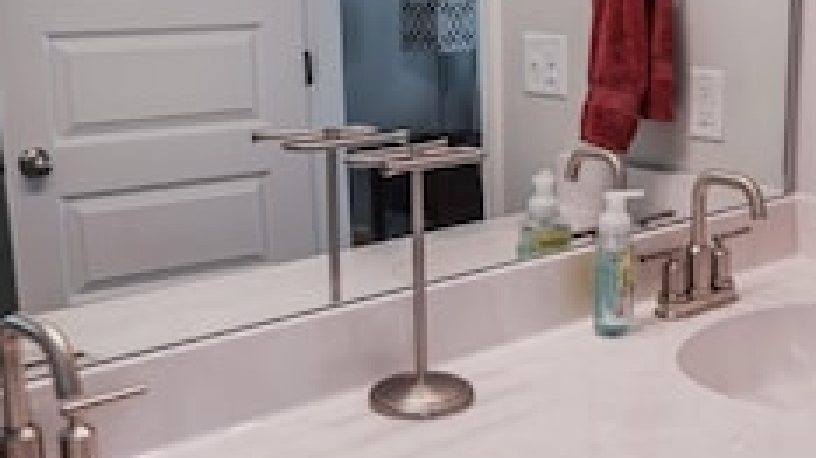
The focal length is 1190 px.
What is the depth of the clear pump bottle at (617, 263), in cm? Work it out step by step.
Edge pixels: (614, 189), (614, 337)
Physical size ≈ 19.3 cm
Apparent size = 337 - 189 = 148 px
Distance = focal length × physical size / apparent size = 1190 × 19.3 / 148 = 155.2 cm
